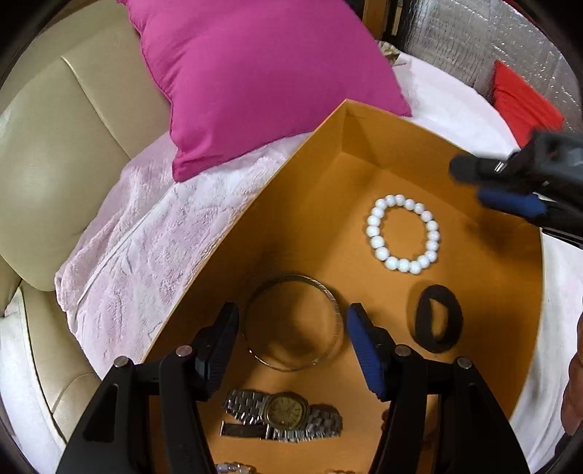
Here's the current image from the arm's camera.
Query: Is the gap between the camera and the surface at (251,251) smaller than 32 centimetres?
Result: yes
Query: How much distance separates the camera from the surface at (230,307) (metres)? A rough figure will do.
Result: 0.11 metres
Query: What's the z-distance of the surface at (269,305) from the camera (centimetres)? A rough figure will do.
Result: 14 centimetres
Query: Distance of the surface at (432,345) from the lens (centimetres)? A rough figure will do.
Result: 12 centimetres
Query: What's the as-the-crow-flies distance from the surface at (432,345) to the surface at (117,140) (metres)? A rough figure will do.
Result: 0.35 metres
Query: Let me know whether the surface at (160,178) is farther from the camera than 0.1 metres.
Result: yes
